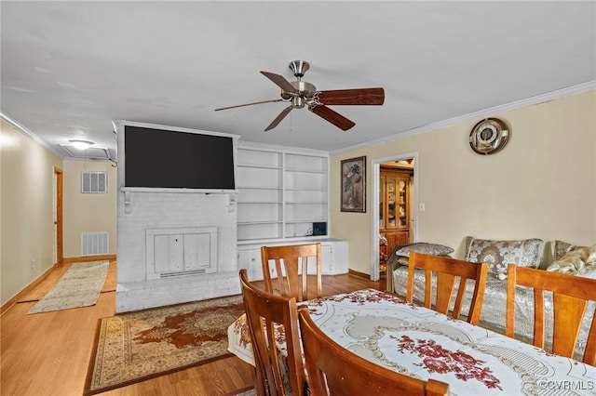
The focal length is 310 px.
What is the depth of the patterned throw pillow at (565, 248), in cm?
287.9
